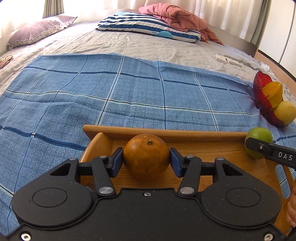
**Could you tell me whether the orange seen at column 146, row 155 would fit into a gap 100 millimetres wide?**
yes

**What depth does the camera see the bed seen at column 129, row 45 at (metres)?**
0.558

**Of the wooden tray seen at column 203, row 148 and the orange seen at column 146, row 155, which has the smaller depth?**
orange

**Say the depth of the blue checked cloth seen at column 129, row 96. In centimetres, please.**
27.0

